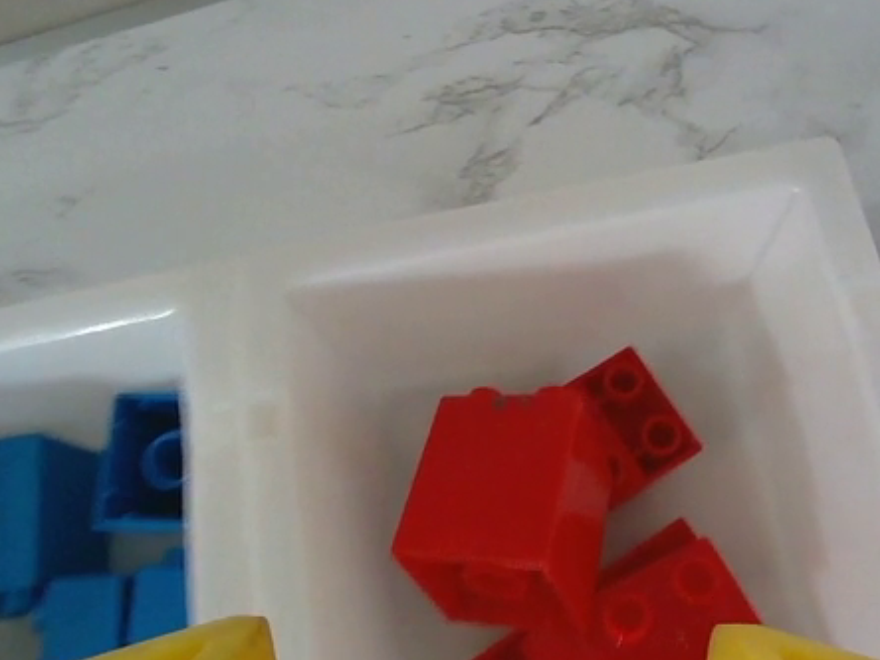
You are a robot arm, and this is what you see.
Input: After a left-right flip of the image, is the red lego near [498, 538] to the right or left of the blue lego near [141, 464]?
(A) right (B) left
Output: B
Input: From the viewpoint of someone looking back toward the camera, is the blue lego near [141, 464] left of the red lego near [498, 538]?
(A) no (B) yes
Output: A
